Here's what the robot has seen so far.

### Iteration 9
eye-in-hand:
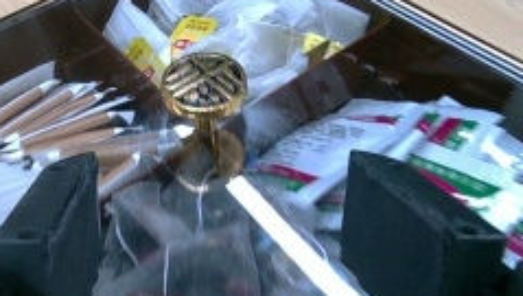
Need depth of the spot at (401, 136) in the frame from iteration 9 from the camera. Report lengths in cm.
21.1 centimeters.
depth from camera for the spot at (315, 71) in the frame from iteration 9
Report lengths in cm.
23.9 centimeters.

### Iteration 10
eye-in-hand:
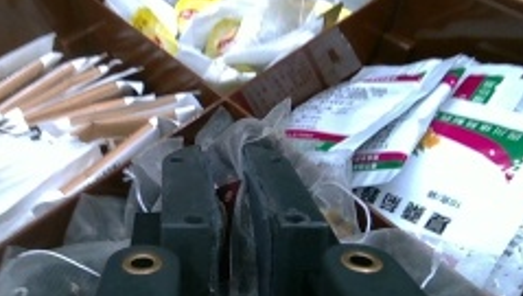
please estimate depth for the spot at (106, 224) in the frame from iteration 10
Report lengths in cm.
15.7 centimeters.
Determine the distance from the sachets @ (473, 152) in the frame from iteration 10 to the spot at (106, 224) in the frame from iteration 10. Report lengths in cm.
13.7 centimeters.

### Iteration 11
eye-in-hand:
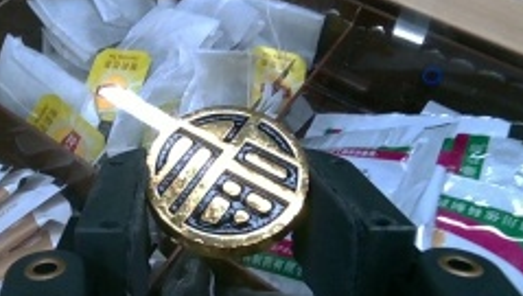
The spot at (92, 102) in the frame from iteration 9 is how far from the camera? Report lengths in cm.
23.4 centimeters.
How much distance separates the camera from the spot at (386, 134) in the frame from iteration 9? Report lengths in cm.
21.4 centimeters.
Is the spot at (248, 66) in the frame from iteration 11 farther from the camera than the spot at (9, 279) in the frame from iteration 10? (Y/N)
Y.
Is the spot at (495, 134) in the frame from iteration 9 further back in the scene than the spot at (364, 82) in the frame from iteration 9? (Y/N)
N.
